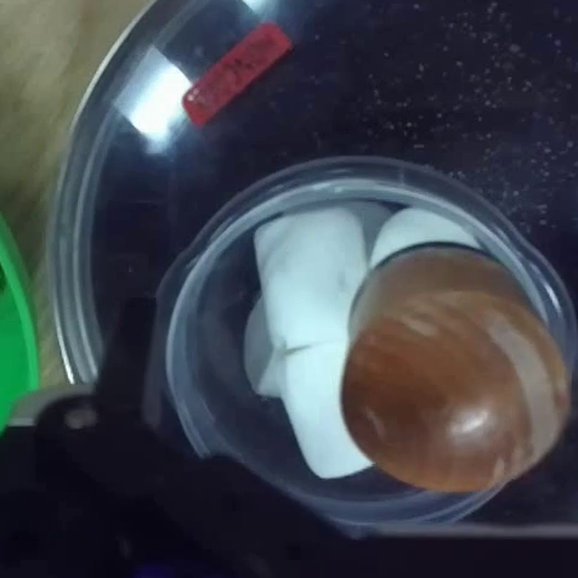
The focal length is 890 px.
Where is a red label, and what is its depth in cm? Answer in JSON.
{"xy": [260, 51], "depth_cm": 17.1}
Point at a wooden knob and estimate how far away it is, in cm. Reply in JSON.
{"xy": [454, 397], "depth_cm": 12.3}
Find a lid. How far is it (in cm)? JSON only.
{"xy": [487, 23], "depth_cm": 16.2}
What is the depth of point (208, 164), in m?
0.182
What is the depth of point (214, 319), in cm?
20.0
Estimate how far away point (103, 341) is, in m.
0.193
